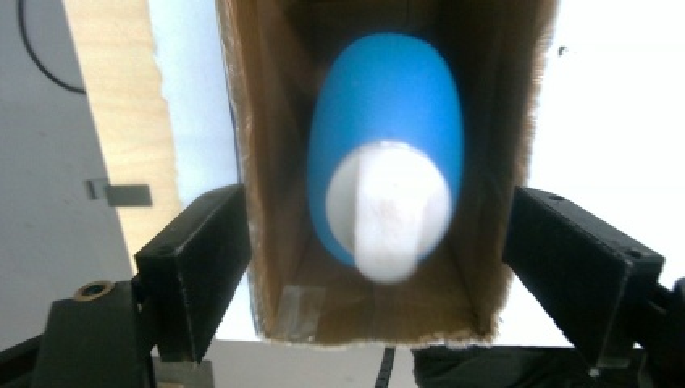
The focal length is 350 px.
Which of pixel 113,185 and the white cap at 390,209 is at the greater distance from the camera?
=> Pixel 113,185 is more distant.
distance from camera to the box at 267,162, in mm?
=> The depth is 137 mm.
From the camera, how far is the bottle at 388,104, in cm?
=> About 11.5 cm.
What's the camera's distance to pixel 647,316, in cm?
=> About 6.4 cm.
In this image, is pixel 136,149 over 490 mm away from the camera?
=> No.
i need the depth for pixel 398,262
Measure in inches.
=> Somewhere near 4.7 in.
